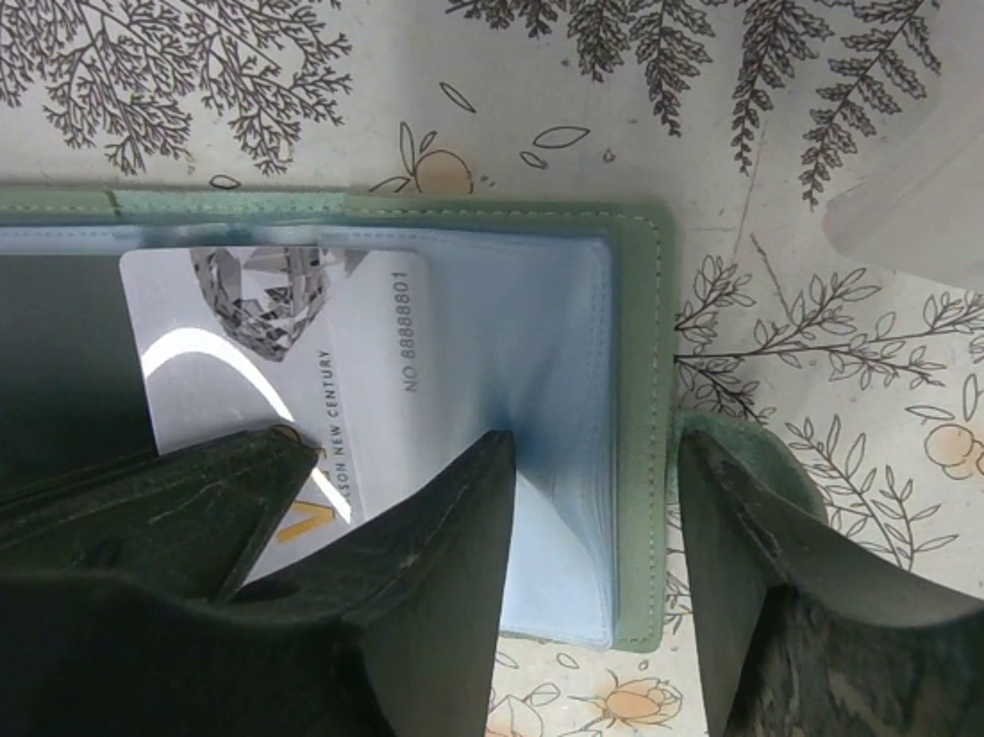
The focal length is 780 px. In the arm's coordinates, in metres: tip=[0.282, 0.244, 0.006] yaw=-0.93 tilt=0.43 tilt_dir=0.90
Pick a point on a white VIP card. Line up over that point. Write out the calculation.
White VIP card: pixel (284, 332)
Going straight down, the gripper lands at: (596, 449)
Gap right in the picture: about -0.056 m
Gap up in the picture: about 0.025 m
Picture right, in the arm's axes = (cos(yaw), sin(yaw)) = (cos(-0.93), sin(-0.93)) = (0.598, -0.802)
Picture up, in the arm's axes = (-sin(yaw), cos(yaw)) = (0.802, 0.598)
Move = gap right * picture right + gap up * picture up = -0.056 * (0.598, -0.802) + 0.025 * (0.802, 0.598) = (-0.013, 0.060) m
New position = tip + move = (0.282, 0.244) + (-0.013, 0.060) = (0.269, 0.304) m
Distance to move = sqrt((-0.013)^2 + 0.060^2) = 0.061 m
Lined up before the move (within 0.02 m)? 0.061 >= 0.02, so no
